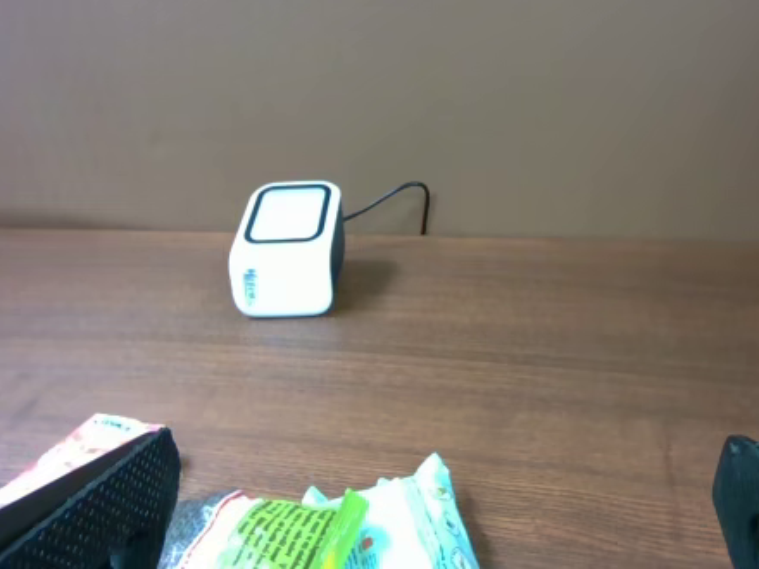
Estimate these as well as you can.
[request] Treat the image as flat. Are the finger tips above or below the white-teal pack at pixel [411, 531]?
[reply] Above.
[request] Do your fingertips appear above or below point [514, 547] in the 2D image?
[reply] Above.
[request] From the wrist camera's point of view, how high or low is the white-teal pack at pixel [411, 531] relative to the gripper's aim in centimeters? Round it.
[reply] 15 cm down.
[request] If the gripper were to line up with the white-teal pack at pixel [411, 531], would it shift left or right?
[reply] Left.
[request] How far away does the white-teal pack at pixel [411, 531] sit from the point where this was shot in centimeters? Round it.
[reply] Approximately 26 cm.
